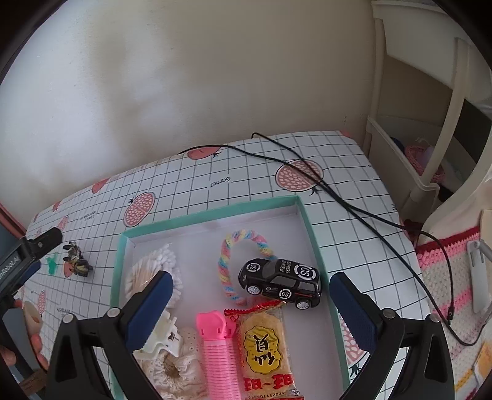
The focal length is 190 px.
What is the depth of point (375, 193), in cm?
21.4
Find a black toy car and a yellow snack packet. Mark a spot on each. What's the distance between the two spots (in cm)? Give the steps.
Black toy car: at (281, 283), depth ≈ 14.1 cm
Yellow snack packet: at (266, 348), depth ≈ 12.1 cm
Difference across the image ≈ 5.1 cm
Depth difference = 14.1 - 12.1 = 2.0 cm
Straight-line distance = √(difference across the image² + depth difference²) = √(5.1² + 2.0²) = 5.5 cm
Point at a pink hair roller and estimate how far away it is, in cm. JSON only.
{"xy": [218, 354], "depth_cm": 11.9}
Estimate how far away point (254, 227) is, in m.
0.21
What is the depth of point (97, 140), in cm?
34.3
